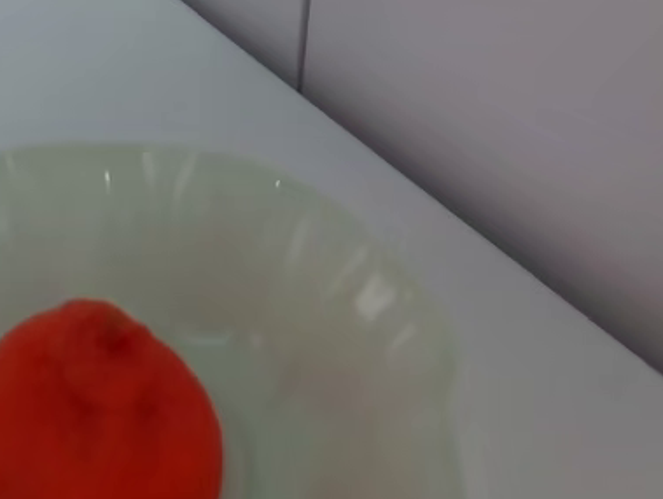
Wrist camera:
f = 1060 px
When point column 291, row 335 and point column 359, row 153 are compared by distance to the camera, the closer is point column 291, row 335.
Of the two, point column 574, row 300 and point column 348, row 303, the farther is point column 574, row 300.
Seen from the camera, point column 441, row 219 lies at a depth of 46.8 centimetres.
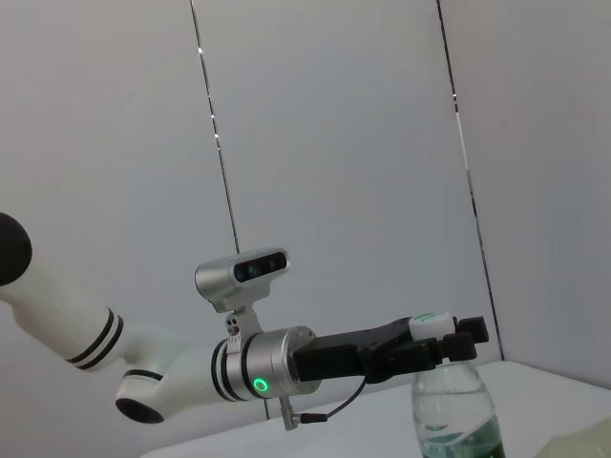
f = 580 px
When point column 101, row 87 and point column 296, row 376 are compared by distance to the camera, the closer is point column 296, row 376.
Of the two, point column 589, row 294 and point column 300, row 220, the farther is point column 300, row 220.
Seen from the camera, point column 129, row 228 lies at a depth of 84.6 centimetres.
